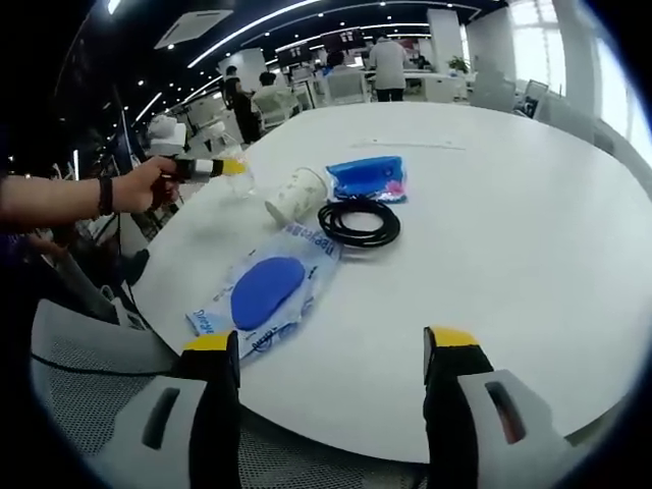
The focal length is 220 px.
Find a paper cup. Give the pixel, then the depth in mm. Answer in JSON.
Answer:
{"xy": [295, 195], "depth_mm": 308}

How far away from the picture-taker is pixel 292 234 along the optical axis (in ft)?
0.978

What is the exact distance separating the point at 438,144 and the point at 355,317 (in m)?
0.465

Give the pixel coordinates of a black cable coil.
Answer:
(358, 221)

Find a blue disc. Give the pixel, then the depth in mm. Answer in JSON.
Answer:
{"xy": [267, 289], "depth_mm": 247}

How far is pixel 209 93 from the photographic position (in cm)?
369.3

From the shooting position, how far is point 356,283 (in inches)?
9.31

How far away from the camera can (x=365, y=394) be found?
151mm

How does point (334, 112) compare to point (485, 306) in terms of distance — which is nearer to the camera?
point (485, 306)

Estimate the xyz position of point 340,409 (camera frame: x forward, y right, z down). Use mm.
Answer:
(146, 10, 145)

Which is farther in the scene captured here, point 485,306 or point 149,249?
point 149,249

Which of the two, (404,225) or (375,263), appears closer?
(375,263)

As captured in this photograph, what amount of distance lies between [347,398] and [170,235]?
518 millimetres

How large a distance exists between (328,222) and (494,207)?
0.868ft

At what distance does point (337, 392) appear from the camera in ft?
0.517

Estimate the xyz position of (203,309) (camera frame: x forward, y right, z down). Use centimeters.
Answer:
(24.3, -16.8, 9.0)

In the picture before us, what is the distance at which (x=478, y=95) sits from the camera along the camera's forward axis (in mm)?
1304

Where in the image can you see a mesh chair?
(82,376)

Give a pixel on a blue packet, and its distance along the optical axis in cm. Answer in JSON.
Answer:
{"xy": [366, 176], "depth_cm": 34.4}

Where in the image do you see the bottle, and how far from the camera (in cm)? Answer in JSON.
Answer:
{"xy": [239, 182], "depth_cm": 41.6}

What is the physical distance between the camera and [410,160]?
408 millimetres

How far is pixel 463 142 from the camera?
0.436 meters

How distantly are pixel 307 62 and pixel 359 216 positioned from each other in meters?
3.626
